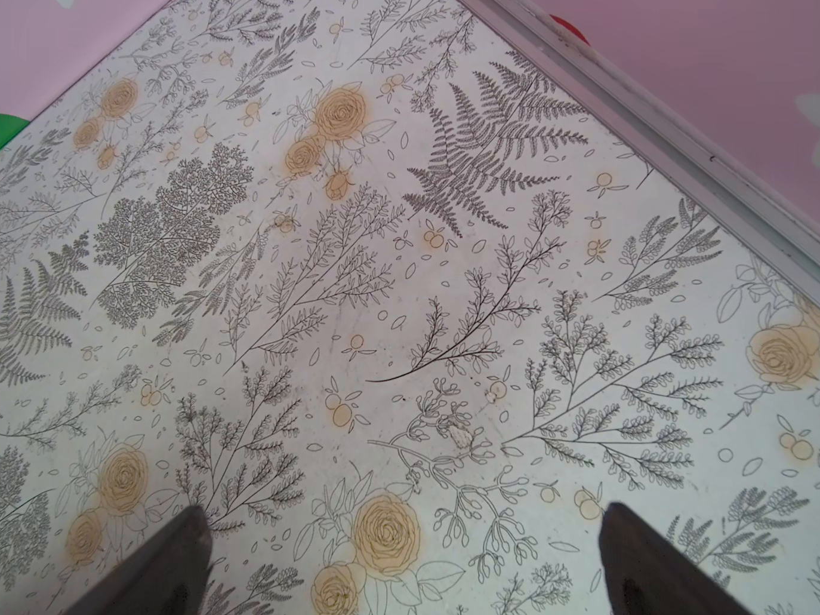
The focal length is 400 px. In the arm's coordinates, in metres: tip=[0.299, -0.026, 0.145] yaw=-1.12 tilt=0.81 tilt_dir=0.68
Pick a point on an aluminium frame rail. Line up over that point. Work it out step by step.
Aluminium frame rail: at (708, 156)
Going straight down, the gripper lands at: (463, 482)
Error right in the picture ≈ 0.174 m
Error up in the picture ≈ 0.196 m
Picture right, in the arm's axes = (cos(yaw), sin(yaw)) = (cos(-1.12), sin(-1.12)) = (0.436, -0.900)
Picture up, in the arm's axes = (-sin(yaw), cos(yaw)) = (0.900, 0.436)
Move = error right * picture right + error up * picture up = 0.174 * (0.436, -0.900) + 0.196 * (0.900, 0.436) = (0.252, -0.071) m
New position = tip + move = (0.299, -0.026) + (0.252, -0.071) = (0.551, -0.097) m
Length of the move = sqrt(0.252^2 + (-0.071)^2) = 0.262 m
Lined up before the move (within 0.02 m)? 0.262 >= 0.02, so no
